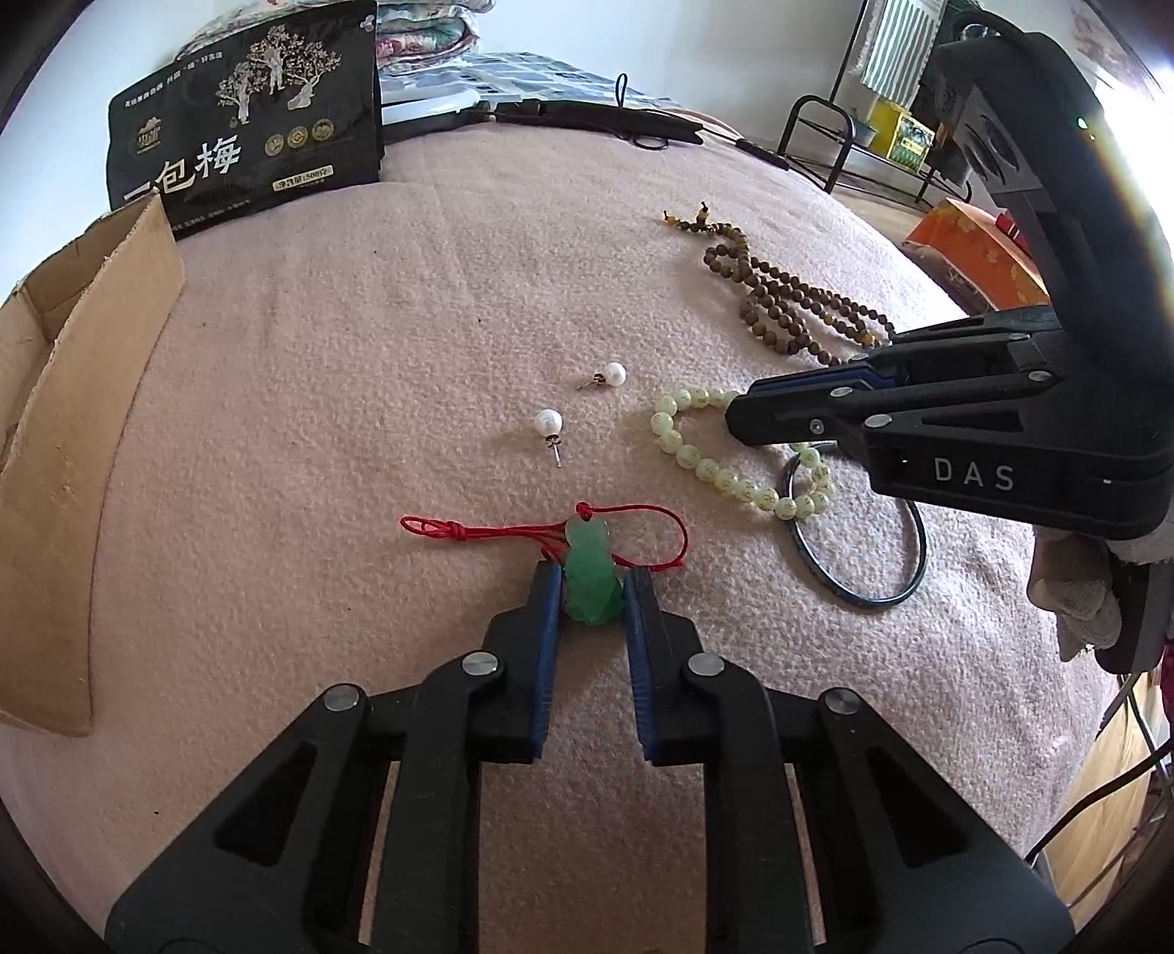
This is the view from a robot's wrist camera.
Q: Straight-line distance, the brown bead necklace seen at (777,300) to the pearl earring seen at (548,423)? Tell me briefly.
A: My estimate is 14.3 cm.
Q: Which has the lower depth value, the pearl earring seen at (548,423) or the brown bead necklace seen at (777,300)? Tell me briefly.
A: That's the pearl earring.
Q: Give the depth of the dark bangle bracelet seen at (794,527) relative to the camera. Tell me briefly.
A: Close to 13.9 cm.
